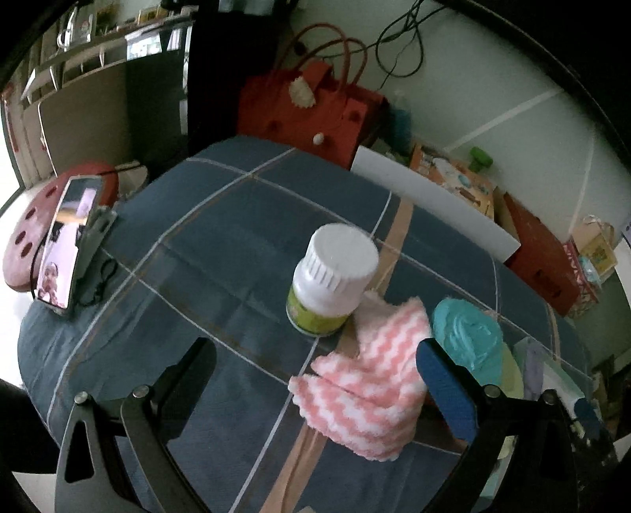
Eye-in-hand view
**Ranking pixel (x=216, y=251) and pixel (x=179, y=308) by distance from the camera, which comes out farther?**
pixel (x=216, y=251)

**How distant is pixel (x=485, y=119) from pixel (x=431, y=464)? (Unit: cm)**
77.7 centimetres

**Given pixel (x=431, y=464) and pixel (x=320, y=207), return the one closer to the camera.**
pixel (x=431, y=464)

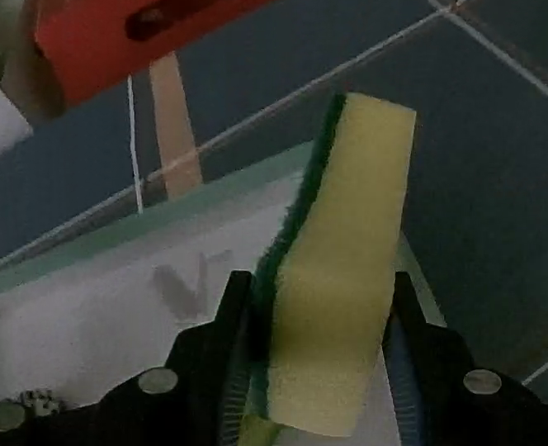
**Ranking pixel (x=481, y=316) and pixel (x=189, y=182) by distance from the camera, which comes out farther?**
pixel (x=189, y=182)

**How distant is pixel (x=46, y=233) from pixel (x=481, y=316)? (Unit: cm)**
28.2 centimetres

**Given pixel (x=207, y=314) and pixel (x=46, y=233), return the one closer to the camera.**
pixel (x=207, y=314)

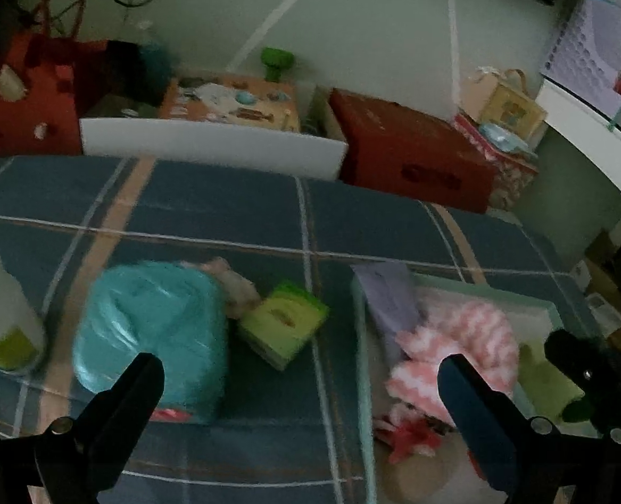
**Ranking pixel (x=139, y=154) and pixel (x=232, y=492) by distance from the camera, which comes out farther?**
pixel (x=139, y=154)

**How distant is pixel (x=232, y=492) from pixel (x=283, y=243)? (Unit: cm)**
23.8 centimetres

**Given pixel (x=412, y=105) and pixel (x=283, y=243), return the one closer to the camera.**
pixel (x=283, y=243)

